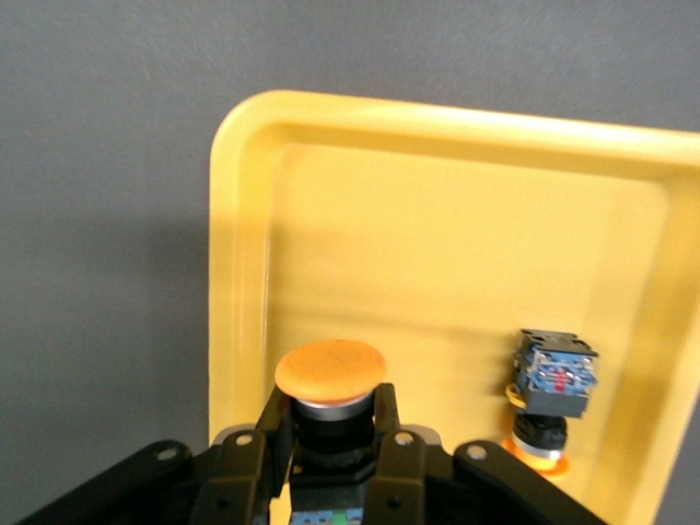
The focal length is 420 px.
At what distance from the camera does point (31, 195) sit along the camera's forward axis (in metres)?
0.253

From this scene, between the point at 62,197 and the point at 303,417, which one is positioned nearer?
the point at 303,417

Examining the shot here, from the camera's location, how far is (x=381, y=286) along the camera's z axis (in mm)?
248

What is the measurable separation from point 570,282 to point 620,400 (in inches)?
3.22

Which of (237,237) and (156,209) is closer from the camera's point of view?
(237,237)

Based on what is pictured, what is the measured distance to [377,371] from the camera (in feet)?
0.476

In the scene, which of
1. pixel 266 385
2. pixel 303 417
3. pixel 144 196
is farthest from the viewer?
pixel 266 385

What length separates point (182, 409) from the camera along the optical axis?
0.929 feet

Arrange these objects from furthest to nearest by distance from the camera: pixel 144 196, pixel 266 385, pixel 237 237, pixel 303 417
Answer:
pixel 266 385, pixel 144 196, pixel 237 237, pixel 303 417

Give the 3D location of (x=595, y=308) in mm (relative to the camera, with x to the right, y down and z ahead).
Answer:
(140, 26, 242)

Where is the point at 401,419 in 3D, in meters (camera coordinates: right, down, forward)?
(0.031, 0.099, 0.270)

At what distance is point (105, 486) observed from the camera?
9.8 centimetres

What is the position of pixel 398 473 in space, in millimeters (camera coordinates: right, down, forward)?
(11, 51, 102)

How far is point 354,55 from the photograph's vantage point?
220mm

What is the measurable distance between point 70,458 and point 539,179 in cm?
36.2

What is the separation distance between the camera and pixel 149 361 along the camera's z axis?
276 mm

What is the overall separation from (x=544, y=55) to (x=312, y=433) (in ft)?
0.690

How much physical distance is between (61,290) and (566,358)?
0.304m

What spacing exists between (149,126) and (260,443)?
197 mm

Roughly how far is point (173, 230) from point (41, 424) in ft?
0.588

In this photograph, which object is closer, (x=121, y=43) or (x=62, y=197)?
(x=121, y=43)

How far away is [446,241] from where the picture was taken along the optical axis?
0.782 feet

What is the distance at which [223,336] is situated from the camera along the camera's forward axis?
23.3cm
